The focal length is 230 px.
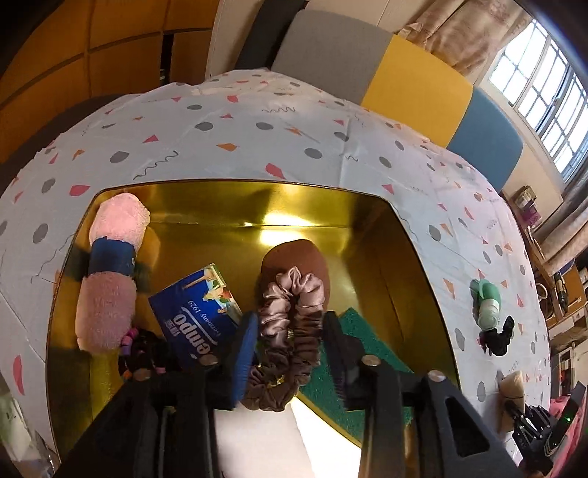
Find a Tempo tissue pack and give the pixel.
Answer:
[195, 316]

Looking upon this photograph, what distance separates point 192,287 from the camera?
135 millimetres

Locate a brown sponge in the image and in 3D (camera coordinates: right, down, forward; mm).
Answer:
(294, 256), at (4, -1, 151)

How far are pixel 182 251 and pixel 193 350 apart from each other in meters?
0.094

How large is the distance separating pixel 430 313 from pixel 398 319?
40mm

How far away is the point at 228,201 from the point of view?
0.187m

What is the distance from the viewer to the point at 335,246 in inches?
8.86

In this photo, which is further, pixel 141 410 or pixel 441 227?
pixel 441 227

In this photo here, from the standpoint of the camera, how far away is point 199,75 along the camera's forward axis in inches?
34.92

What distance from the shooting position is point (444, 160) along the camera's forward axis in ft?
1.832

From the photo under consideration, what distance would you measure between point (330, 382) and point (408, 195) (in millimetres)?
336

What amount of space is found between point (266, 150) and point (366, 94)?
2.131 ft

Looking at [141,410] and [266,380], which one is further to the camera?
[266,380]

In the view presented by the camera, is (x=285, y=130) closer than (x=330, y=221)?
No

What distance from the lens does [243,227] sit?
208 millimetres

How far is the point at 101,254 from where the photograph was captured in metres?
0.120

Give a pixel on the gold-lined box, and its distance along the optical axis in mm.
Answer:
(412, 250), 177 mm

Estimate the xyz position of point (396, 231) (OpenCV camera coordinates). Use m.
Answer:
(0.101, -0.024, 0.195)

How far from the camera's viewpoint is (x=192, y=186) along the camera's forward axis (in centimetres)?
16.6

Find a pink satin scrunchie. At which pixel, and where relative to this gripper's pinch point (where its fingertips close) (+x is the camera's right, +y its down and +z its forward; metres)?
(290, 313), offset (0.001, -0.002, -0.002)

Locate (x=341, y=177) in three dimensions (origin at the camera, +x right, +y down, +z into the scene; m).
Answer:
(0.074, -0.111, 0.296)

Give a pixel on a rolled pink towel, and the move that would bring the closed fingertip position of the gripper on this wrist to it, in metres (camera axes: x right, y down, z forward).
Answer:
[110,276], offset (-0.117, -0.022, -0.016)
